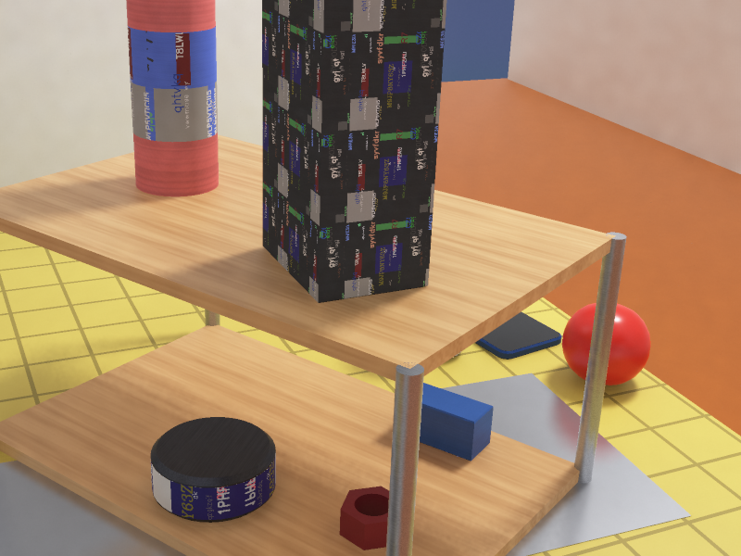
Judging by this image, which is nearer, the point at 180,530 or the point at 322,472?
the point at 180,530

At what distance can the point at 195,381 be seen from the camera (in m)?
0.861

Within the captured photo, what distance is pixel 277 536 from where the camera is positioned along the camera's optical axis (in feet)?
2.214

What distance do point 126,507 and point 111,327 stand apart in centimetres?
30.5

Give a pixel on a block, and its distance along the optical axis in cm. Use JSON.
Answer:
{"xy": [454, 423], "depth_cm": 76.2}

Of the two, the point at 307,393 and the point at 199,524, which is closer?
the point at 199,524

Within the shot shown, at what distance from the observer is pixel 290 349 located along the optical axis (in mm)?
944

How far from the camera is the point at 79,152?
49.51 inches

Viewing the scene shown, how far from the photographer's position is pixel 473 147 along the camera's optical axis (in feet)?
15.123

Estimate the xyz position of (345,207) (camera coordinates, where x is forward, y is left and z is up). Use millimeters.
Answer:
(558, 13, 38)

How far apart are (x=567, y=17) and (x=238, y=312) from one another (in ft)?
16.815

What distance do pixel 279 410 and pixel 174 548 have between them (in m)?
0.173

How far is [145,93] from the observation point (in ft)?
2.320

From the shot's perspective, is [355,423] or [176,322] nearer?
[355,423]

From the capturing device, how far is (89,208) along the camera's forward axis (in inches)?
27.65

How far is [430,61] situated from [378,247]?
0.106 meters

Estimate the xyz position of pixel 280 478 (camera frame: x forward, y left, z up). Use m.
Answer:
(0.735, 0.064, -0.143)

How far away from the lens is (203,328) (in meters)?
0.953
